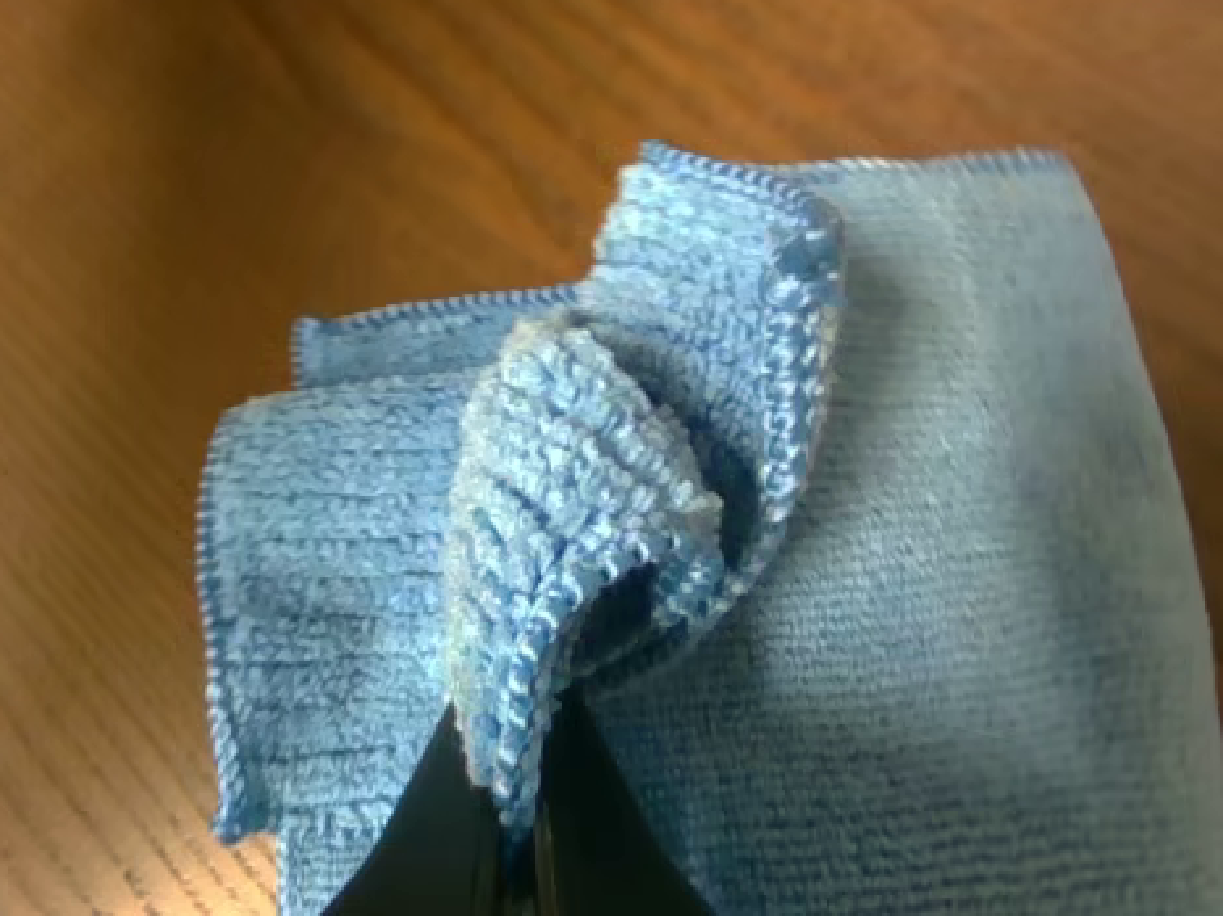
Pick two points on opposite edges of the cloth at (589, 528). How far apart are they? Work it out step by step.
Real span ≈ 14.5 cm
Edges: (200, 528), (1184, 528)
Span in the image = 1184 - 200 = 984 px
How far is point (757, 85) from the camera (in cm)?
18.7
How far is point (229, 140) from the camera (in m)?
0.200
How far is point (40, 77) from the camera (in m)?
0.213
